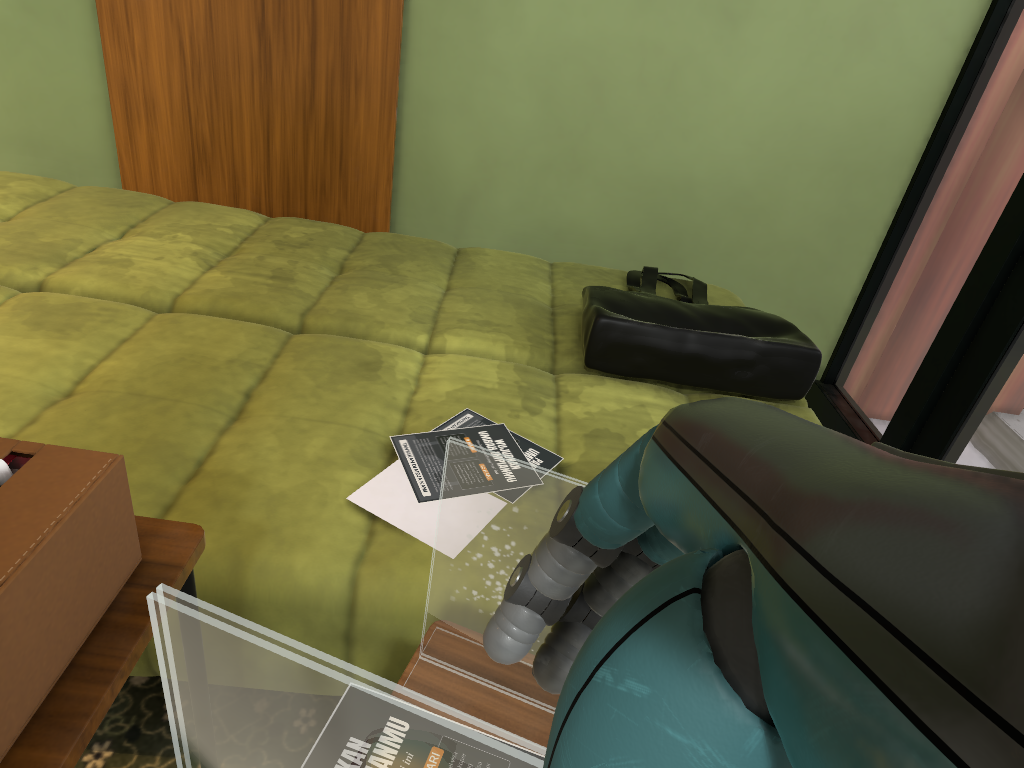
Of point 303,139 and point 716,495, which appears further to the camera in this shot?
point 303,139

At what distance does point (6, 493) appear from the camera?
40.2 cm

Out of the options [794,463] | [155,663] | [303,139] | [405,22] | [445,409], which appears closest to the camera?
[794,463]

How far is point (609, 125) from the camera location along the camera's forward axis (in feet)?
5.01

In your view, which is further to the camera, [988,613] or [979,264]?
[979,264]

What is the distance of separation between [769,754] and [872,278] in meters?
1.84

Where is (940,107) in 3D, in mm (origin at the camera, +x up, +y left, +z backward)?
(613, -949, -1484)

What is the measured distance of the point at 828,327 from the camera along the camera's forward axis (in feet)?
5.78

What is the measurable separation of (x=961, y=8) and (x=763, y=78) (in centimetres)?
40.3

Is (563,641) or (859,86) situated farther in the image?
(859,86)

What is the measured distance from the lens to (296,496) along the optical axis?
761mm

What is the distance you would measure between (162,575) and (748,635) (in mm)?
507

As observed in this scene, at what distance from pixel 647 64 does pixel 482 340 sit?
772 millimetres

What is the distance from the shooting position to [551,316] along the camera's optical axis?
51.77 inches

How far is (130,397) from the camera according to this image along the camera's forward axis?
2.859 ft

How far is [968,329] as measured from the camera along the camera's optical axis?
4.271ft

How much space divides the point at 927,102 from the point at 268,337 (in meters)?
1.48

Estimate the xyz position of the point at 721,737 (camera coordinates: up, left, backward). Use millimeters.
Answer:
(-42, -25, -80)

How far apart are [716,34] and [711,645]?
5.270 feet

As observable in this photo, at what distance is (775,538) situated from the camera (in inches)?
3.11

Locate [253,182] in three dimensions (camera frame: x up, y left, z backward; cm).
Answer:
(48.3, 62.0, -160.5)

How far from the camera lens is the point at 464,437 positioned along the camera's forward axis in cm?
90.6

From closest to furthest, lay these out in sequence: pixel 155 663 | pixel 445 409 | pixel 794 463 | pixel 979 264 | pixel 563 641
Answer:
pixel 794 463 < pixel 563 641 < pixel 155 663 < pixel 445 409 < pixel 979 264
